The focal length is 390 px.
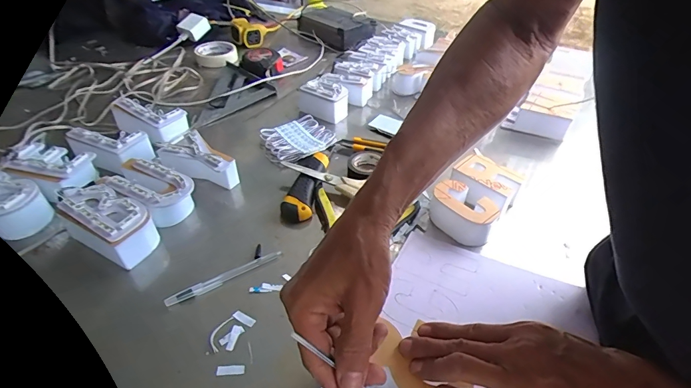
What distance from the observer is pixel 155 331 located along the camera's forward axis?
0.398 metres

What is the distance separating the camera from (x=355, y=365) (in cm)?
26.4

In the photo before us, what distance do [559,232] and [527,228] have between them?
0.164 feet

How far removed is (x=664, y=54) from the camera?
0.816 feet

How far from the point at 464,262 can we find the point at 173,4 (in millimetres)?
1022

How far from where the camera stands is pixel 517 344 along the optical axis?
274 millimetres

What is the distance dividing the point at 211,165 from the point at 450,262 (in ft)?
1.103

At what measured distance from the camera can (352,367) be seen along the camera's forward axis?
0.264m

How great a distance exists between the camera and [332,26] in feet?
3.109

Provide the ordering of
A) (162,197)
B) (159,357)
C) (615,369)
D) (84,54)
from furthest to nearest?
(84,54)
(162,197)
(159,357)
(615,369)

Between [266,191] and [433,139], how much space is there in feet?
0.981

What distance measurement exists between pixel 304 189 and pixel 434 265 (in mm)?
203

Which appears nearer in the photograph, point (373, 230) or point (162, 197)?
point (373, 230)

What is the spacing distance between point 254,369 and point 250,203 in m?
0.238

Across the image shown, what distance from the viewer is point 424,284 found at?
436mm

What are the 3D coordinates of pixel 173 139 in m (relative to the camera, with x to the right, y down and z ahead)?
(-0.279, -0.089, 0.632)

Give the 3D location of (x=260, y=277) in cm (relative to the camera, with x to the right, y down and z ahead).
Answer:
(-9.8, 9.6, 45.0)

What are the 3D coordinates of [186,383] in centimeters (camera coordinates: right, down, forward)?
(-14.5, 17.3, 35.7)

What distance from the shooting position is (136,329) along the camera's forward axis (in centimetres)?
40.0

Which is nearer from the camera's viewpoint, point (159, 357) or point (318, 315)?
point (318, 315)

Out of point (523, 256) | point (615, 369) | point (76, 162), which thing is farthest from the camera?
point (523, 256)

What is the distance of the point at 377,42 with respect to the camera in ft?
2.888

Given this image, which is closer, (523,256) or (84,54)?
(523,256)
